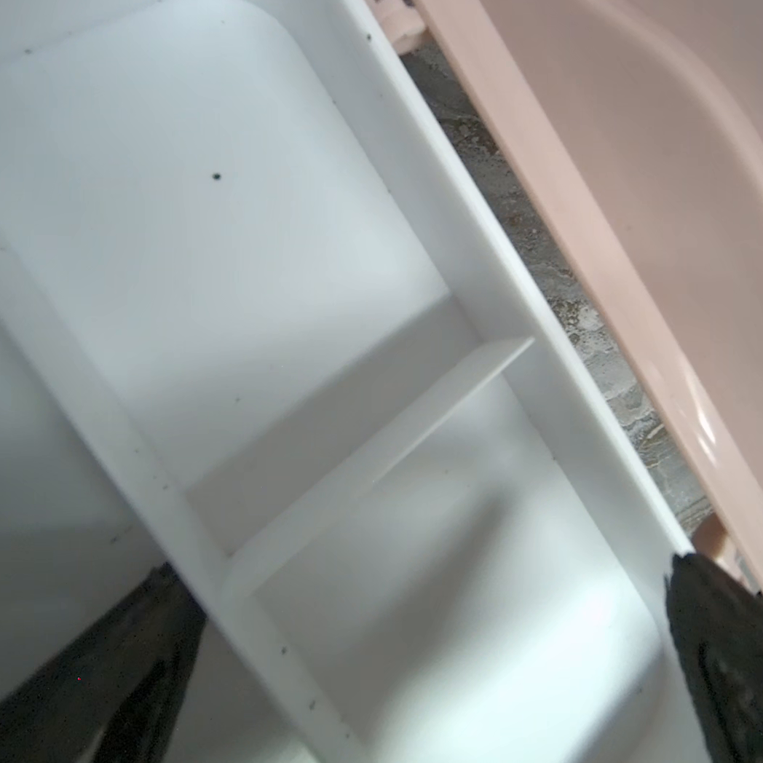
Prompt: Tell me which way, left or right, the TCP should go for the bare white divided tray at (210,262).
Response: left

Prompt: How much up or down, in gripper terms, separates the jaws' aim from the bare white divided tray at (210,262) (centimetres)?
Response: 5 up

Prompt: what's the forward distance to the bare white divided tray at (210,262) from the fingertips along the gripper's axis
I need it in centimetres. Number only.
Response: 3

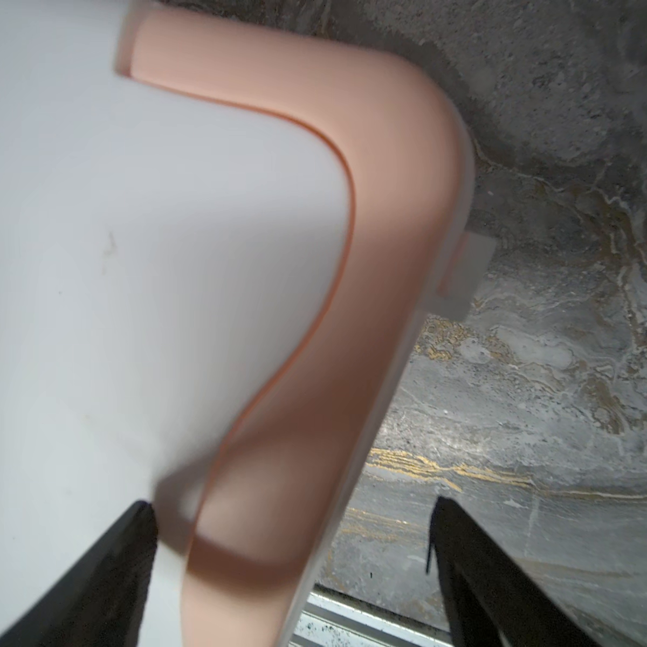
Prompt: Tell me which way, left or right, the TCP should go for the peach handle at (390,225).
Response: right

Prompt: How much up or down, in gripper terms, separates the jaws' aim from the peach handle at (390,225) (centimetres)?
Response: 7 up

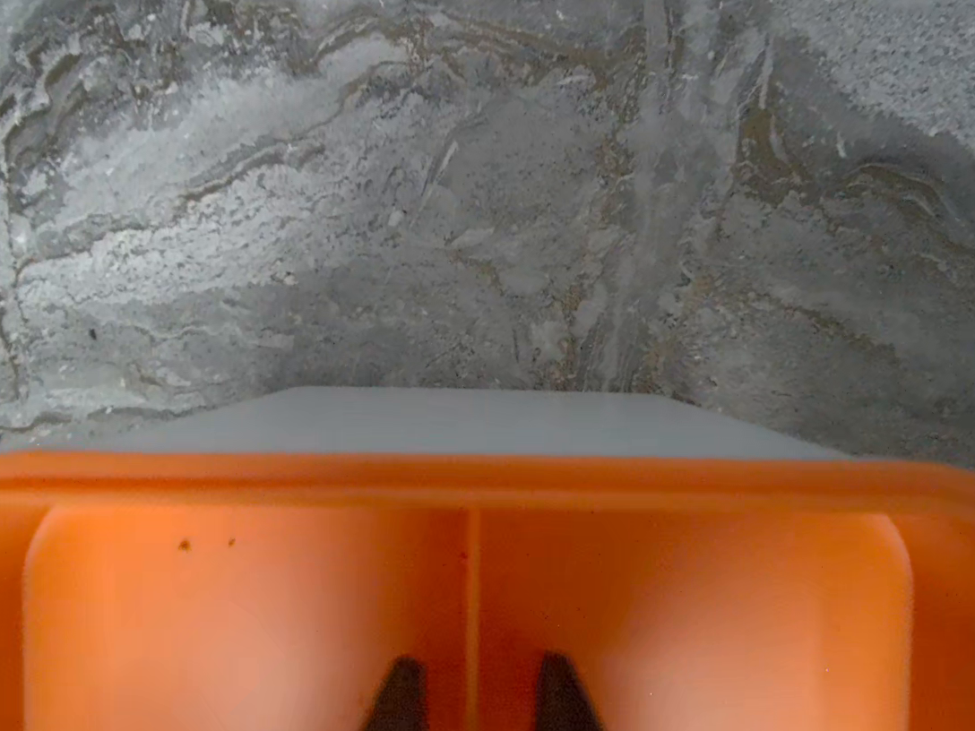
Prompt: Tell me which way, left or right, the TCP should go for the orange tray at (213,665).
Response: left

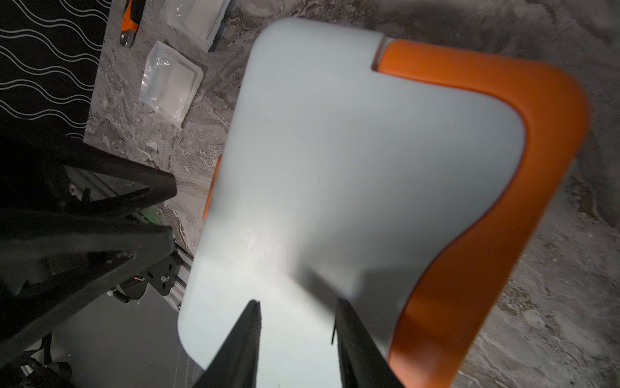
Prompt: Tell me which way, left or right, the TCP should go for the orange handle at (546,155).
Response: right

